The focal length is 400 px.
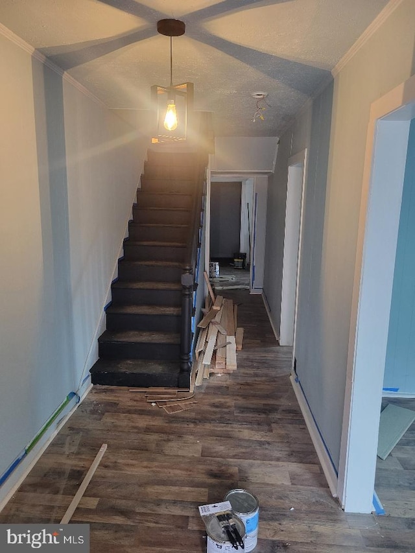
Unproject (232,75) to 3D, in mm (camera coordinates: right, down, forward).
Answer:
(165, -1331, 2619)

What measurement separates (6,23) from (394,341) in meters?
3.44

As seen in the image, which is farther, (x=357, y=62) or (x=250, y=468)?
(x=250, y=468)

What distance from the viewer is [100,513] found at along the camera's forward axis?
2105mm

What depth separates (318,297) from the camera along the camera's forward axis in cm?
284

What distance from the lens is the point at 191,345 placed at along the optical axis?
3.66 m

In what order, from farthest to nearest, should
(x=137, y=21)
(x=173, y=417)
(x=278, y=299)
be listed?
(x=278, y=299) > (x=173, y=417) > (x=137, y=21)

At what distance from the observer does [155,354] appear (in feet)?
12.2

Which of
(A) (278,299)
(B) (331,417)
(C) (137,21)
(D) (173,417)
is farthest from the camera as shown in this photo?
(A) (278,299)

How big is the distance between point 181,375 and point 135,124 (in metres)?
2.87

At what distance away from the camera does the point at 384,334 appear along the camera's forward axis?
197cm

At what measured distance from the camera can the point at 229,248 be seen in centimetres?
1102

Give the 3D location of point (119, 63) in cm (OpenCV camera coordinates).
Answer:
(-54, -132, 245)

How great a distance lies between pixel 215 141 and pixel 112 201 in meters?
1.84

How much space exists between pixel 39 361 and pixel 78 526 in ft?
3.28

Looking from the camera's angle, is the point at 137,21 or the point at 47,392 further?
the point at 47,392

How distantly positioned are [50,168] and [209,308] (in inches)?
129

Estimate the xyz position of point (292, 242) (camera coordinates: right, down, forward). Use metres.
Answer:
(0.95, -0.38, 4.41)

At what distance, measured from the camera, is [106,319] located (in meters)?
3.94

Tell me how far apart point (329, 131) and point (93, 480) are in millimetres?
2652

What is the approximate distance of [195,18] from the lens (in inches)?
71.1

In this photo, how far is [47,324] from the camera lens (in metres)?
2.65
